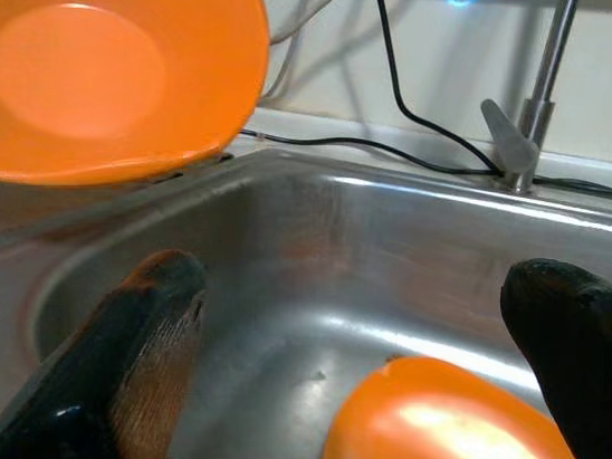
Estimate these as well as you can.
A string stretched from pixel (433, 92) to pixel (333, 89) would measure 118mm.
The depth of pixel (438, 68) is 481mm.
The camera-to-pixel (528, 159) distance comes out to 386mm.
